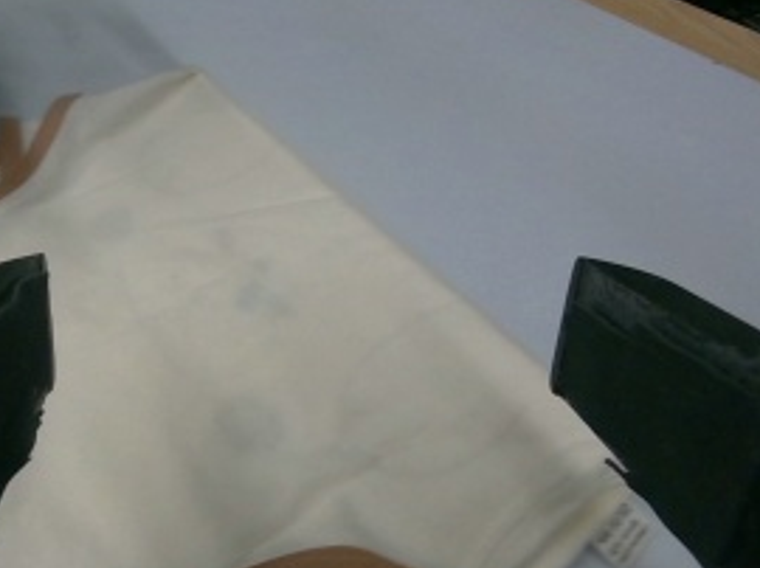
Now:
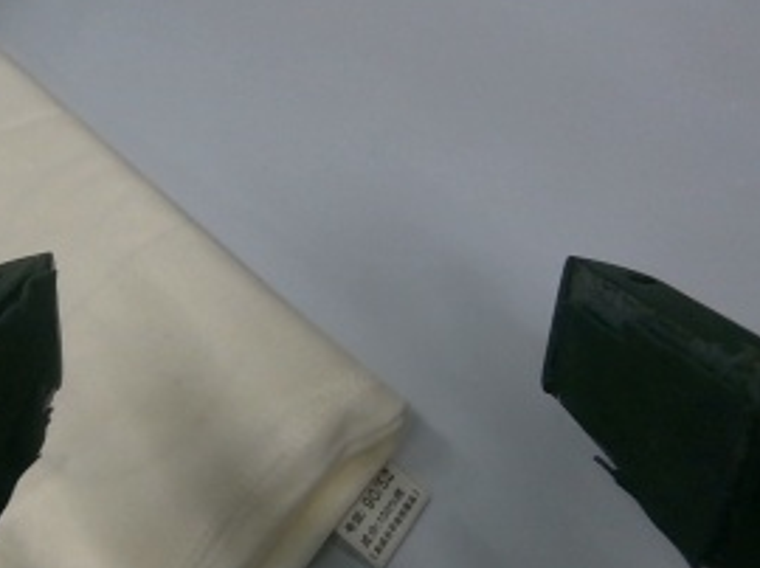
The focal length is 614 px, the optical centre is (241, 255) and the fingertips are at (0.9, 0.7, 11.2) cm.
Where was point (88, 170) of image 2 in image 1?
[369, 245]
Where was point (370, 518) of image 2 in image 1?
[615, 537]
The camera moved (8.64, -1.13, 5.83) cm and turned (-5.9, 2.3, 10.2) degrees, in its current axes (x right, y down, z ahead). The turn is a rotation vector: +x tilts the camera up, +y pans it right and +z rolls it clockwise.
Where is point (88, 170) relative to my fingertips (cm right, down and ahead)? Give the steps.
In image 1: (369, 245)
Lens distortion: small
With the camera's turn undone = (369, 245) rotated by (5.9, -2.3, -10.2) degrees = (335, 162)
Shift in x = 335 - 88 = 247 px
Pixels from centre = 335 - 241 = 94 px
Depth = (focal length * move right - pixels from centre * move ahead) / shift = (614 * 8.64 - 94 * 5.83) / 247 = (5304.96 - 548.02) / 247 = 4756.94 / 247 = 19.3 cm
Right of the camera = (x - centre x) * depth / focal length = (88 - 241) * 19.3 / 614 = -4.8 cm
Down from the camera = (y - centre y) * depth / focal length = (170 - 255) * 19.3 / 614 = -2.7 cm
Offset = (right, down, depth) - fingertips = (-4.8, -2.7, 19.3) - (0.9, 0.7, 11.2) = (-5.7, -3.4, 8.1) cm
Between the fingers? no
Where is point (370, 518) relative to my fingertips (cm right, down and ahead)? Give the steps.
In image 1: (615, 537)
Lens distortion: small
With the camera's turn undone = (615, 537) rotated by (5.9, -2.3, -10.2) degrees = (606, 395)
Shift in x = 606 - 370 = 236 px
Pixels from centre = 606 - 241 = 365 px
Depth = (focal length * move right - pixels from centre * move ahead) / shift = (614 * 8.64 - 365 * 5.83) / 236 = (5304.96 - 2127.95) / 236 = 3177.01 / 236 = 13.5 cm
Right of the camera = (x - centre x) * depth / focal length = (370 - 241) * 13.5 / 614 = 2.8 cm
Down from the camera = (y - centre y) * depth / focal length = (518 - 255) * 13.5 / 614 = 5.8 cm
Offset = (right, down, depth) - fingertips = (2.8, 5.8, 13.5) - (0.9, 0.7, 11.2) = (1.9, 5.1, 2.3) cm
Between the fingers? no
